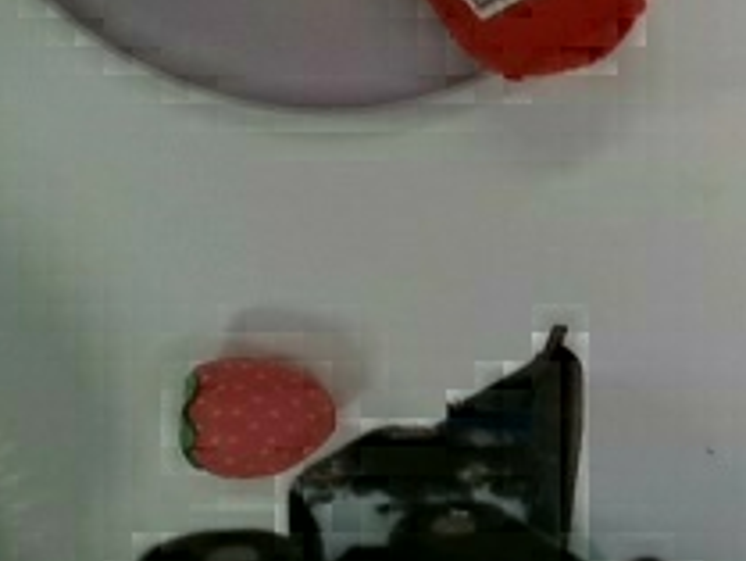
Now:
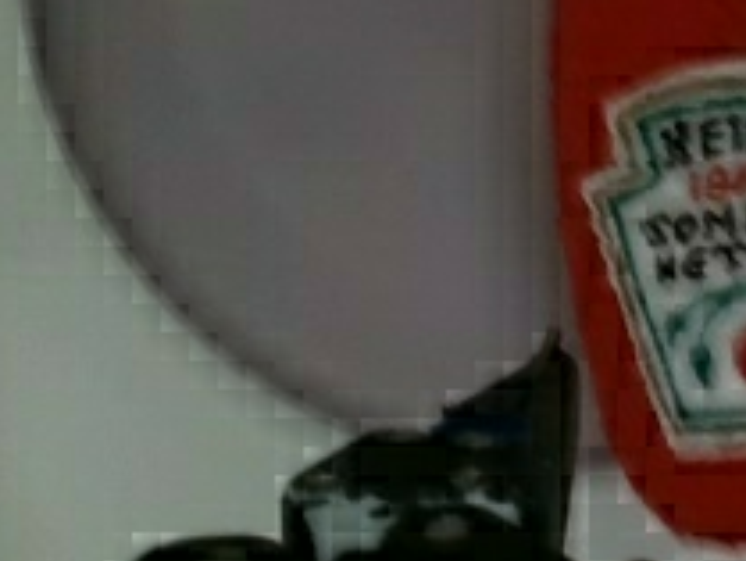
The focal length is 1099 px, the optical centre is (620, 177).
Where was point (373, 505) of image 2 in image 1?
on the gripper
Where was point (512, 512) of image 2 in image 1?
on the gripper
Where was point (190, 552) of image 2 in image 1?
on the gripper
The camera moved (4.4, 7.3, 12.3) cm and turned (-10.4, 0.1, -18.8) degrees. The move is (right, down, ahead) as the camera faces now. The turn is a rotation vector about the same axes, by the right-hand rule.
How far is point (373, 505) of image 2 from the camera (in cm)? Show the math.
Same point in image 1: it moves with the camera, so can't triangulate
Estimated depth: about 10.3 cm
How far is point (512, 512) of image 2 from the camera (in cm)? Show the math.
Same point in image 1: it moves with the camera, so can't triangulate
Estimated depth: about 10.6 cm
